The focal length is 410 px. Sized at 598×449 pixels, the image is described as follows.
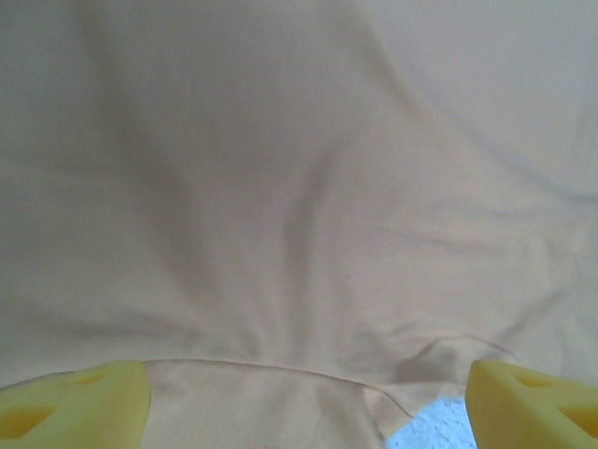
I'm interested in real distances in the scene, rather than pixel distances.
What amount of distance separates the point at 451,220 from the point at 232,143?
10.8cm

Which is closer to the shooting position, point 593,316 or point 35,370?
point 35,370

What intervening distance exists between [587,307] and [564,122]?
0.111m

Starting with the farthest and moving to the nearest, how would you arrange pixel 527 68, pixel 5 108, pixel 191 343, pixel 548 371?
pixel 548 371 > pixel 527 68 > pixel 191 343 > pixel 5 108

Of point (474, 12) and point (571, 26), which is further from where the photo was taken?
point (571, 26)

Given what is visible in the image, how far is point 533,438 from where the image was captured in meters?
0.068

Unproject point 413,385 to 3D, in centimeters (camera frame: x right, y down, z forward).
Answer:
(5.3, 7.5, 18.8)

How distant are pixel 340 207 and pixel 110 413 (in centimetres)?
11.1

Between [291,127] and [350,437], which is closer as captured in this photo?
[291,127]

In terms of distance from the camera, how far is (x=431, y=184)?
0.601 ft

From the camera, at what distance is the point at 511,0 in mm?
195

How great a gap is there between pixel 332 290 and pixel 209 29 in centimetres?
10.7

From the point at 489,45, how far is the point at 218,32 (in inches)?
5.12

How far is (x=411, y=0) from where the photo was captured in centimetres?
17.1

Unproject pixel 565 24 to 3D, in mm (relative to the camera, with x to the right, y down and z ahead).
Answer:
(140, -105, 212)

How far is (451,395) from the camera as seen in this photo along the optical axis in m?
0.199

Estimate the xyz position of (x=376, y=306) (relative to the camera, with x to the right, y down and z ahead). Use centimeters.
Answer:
(3.4, 3.6, 17.6)

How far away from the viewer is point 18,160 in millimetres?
120

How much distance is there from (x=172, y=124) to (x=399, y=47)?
10.0 cm

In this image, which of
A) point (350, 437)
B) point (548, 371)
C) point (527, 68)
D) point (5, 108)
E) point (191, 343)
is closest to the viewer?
point (5, 108)

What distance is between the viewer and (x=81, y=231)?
12.8cm

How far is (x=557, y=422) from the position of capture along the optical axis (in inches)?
2.48

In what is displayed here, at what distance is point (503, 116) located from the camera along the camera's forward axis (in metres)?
0.199
